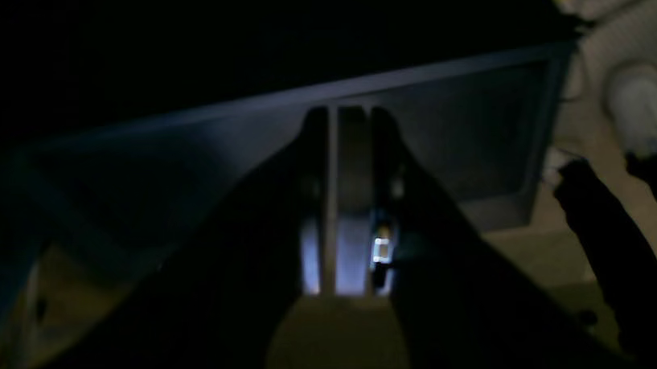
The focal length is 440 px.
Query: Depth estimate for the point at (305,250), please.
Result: It's about 9.5 centimeters away.
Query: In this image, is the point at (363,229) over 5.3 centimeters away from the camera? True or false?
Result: True
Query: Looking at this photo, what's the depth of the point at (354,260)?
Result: I'd say 9.4 centimeters.
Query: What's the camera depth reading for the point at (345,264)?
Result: That's 9.4 centimeters.
